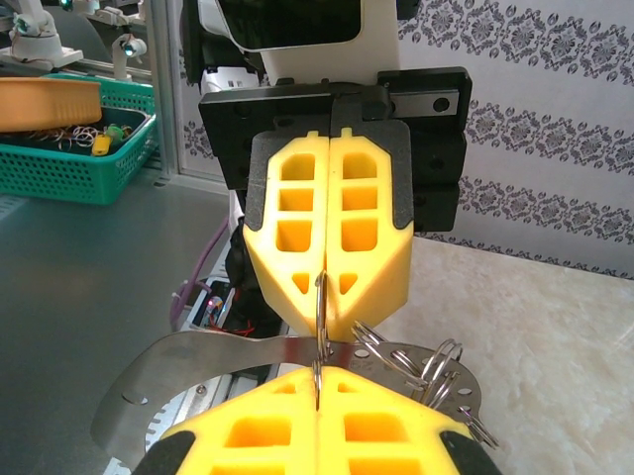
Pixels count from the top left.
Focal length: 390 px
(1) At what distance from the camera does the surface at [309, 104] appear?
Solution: 14.1 cm
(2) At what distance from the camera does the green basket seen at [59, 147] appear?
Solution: 57.5 cm
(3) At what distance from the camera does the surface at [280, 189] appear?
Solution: 12.2 cm
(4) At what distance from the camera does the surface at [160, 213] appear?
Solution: 64.8 cm
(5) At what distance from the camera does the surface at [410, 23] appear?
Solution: 57.3 cm
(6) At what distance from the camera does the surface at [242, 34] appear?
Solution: 12.8 cm
